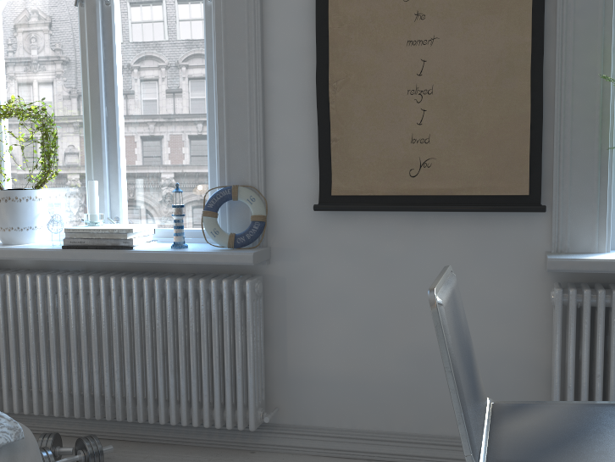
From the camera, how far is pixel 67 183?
3082 millimetres

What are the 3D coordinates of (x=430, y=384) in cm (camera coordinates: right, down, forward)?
(44, 54, 262)

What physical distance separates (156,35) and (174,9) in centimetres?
12

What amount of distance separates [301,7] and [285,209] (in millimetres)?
708

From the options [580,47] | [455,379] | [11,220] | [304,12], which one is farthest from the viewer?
[11,220]

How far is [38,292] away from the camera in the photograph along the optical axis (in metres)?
2.85

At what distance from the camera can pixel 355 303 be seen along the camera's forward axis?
267cm

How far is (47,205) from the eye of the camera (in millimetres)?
2982

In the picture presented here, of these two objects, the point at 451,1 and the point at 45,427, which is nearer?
the point at 451,1

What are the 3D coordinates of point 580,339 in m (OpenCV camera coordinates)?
(0.89, 0.35, 2.41)

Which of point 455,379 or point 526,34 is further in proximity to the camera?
point 526,34

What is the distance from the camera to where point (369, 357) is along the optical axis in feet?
8.79

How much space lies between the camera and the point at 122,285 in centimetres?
275

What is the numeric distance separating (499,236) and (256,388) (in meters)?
1.01

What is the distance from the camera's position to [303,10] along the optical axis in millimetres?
2631

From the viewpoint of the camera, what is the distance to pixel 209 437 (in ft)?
9.28

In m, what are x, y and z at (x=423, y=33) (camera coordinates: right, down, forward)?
(0.39, -0.65, 2.48)

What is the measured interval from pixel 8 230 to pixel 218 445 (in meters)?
1.14

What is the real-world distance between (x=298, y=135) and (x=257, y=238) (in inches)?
15.7

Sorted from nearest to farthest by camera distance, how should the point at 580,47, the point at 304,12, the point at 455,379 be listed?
the point at 455,379, the point at 580,47, the point at 304,12

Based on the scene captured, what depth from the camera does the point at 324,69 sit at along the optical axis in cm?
259

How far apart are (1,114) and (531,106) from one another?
198 cm

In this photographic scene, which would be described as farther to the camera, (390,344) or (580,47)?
(390,344)
